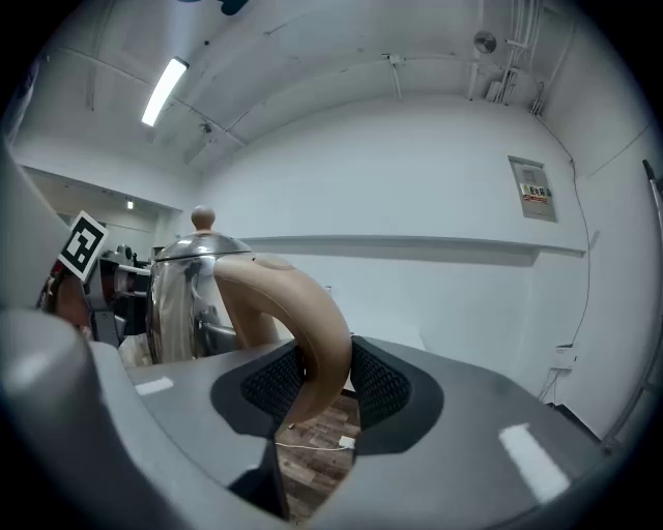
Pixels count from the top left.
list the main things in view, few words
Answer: kettle, gripper jaws, fiducial marker, ceiling light, white walls, wall panel
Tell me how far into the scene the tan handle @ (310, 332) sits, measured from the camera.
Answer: 86 millimeters
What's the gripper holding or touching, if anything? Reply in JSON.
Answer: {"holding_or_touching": "tan curved handle of a metal kettle"}
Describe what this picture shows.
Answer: A wide-angle view from a gripper with its dark jaws around the curved handle of a shiny metal kettle, in a white-walled room.
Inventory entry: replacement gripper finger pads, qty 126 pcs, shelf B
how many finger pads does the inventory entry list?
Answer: The entry lists 126 pcs.
